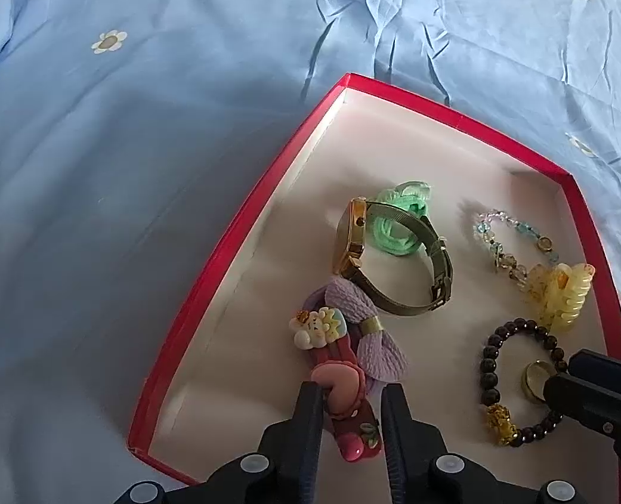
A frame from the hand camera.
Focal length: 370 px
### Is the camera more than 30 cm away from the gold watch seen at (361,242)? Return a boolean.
false

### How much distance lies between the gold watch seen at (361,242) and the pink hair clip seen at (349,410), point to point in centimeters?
Measured in 3D, the distance from the gold watch seen at (361,242) to the pink hair clip seen at (349,410) is 7.1 cm.

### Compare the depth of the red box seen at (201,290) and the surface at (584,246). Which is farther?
Of the red box seen at (201,290) and the surface at (584,246), the one with the larger depth is the surface at (584,246).

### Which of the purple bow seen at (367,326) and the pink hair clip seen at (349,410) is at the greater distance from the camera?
Depth comparison of the purple bow seen at (367,326) and the pink hair clip seen at (349,410): the farther is the purple bow.

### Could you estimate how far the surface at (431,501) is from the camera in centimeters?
From the look of it, the surface at (431,501) is 6.1 cm from the camera.

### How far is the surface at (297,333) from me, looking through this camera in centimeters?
The estimated depth of the surface at (297,333) from the camera is 13.2 cm.

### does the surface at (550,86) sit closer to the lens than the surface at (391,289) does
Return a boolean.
false

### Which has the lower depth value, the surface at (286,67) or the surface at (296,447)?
Depth-wise, of the surface at (286,67) and the surface at (296,447), the nearer is the surface at (296,447).

